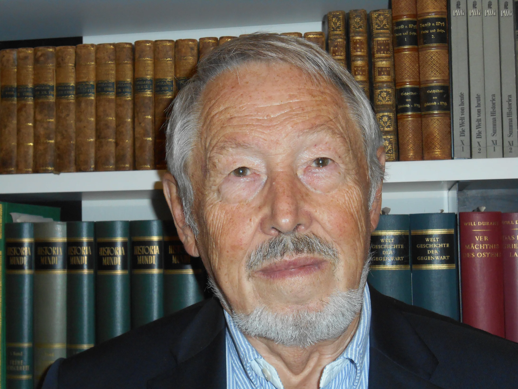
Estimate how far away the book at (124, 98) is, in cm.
106.7
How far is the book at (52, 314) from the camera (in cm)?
110.2
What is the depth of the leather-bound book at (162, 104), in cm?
106.0
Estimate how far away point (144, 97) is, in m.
1.052
